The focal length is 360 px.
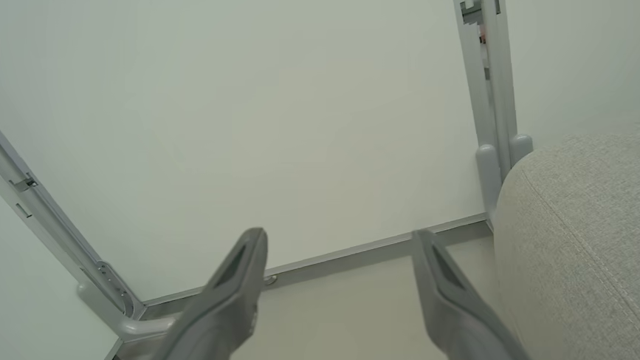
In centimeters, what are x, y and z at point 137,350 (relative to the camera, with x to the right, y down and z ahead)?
(-45.6, 42.5, 87.3)

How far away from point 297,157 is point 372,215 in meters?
0.205

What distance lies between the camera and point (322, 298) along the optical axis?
814 mm

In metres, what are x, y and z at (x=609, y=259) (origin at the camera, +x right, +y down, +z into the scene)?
(0.222, 0.061, 0.263)

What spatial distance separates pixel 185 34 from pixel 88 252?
0.578 metres

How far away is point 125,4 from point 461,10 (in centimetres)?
56.8

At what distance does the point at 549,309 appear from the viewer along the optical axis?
1.010 feet

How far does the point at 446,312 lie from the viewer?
3.17 inches

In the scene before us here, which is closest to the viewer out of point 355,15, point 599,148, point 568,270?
point 568,270

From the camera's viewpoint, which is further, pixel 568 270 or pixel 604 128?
pixel 604 128

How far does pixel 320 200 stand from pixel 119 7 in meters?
0.504

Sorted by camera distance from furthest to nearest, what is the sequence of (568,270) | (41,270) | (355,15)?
1. (41,270)
2. (355,15)
3. (568,270)

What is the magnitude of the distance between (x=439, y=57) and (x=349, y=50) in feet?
0.512

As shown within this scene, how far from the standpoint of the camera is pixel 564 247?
30.8 cm

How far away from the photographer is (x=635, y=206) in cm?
28.1

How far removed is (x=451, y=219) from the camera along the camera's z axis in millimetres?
770

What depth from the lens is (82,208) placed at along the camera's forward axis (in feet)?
2.715

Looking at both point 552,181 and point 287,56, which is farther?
point 287,56

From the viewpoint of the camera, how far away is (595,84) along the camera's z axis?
24.74 inches

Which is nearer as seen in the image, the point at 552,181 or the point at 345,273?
the point at 552,181

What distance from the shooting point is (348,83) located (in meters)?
0.668

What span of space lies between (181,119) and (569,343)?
694mm

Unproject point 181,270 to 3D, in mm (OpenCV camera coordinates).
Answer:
(-343, 224, 886)
